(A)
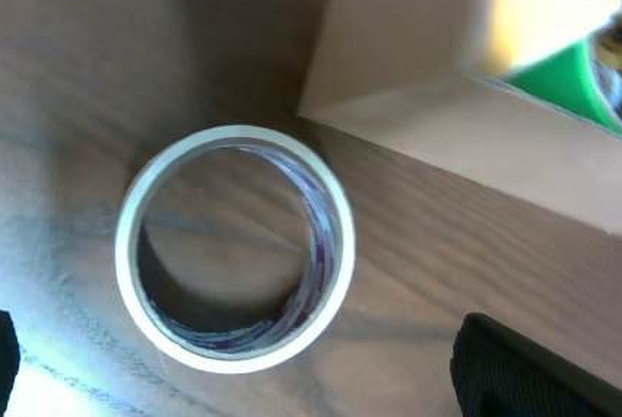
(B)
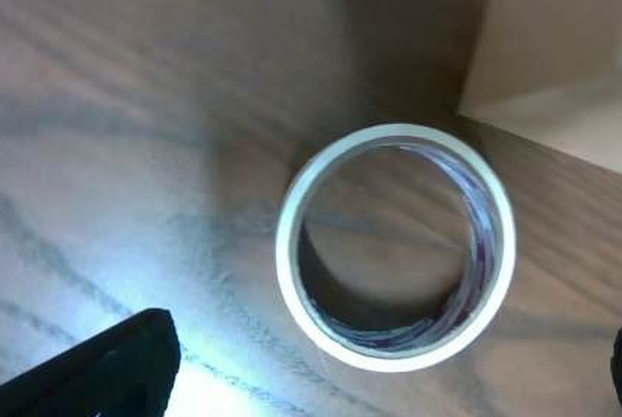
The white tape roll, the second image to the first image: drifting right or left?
Left.
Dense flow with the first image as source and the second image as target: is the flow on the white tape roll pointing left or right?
Right.
